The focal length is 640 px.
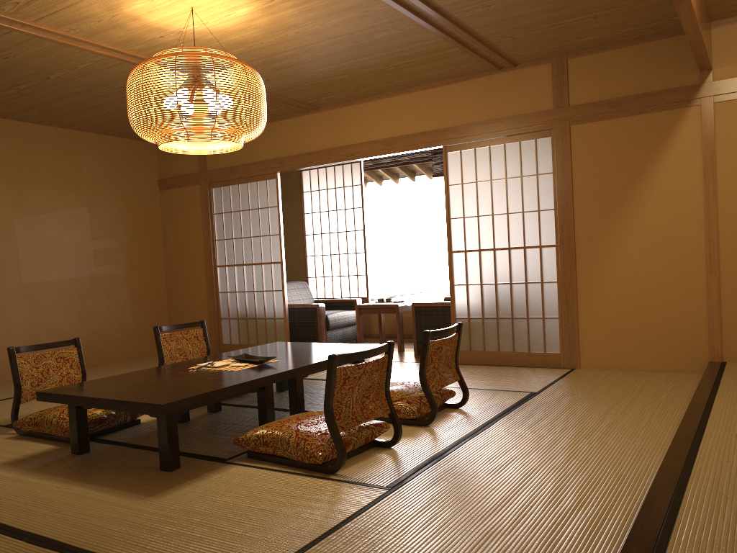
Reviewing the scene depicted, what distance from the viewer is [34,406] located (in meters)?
4.83

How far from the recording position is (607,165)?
4.92m

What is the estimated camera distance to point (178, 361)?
16.6 ft

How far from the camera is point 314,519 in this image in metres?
2.38

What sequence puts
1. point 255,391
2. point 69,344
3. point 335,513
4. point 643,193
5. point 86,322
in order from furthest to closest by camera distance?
point 86,322
point 643,193
point 69,344
point 255,391
point 335,513

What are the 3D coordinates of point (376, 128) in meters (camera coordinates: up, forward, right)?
(1.51, 5.98, 0.07)

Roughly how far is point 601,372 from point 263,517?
3331 millimetres

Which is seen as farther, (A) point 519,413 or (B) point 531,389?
(B) point 531,389

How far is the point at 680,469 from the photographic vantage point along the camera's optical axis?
2423 millimetres

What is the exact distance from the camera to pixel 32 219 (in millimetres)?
6272

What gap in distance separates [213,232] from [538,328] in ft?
13.4

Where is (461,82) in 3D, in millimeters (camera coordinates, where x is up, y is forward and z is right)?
(1783, 5503, 804)

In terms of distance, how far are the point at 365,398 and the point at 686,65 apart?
11.5ft

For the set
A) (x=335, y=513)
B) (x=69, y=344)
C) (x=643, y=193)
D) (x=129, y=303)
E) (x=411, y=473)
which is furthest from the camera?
(x=129, y=303)

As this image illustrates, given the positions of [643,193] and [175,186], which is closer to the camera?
[643,193]

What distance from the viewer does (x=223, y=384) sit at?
3.31 m

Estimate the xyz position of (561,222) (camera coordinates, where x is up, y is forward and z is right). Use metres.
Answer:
(0.54, 5.12, 1.55)

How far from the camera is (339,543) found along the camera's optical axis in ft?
7.10

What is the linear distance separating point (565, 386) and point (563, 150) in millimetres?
1891

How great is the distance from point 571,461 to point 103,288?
5603 mm

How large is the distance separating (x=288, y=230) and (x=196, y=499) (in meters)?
6.33

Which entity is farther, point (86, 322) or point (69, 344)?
point (86, 322)

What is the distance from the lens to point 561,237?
16.8 feet
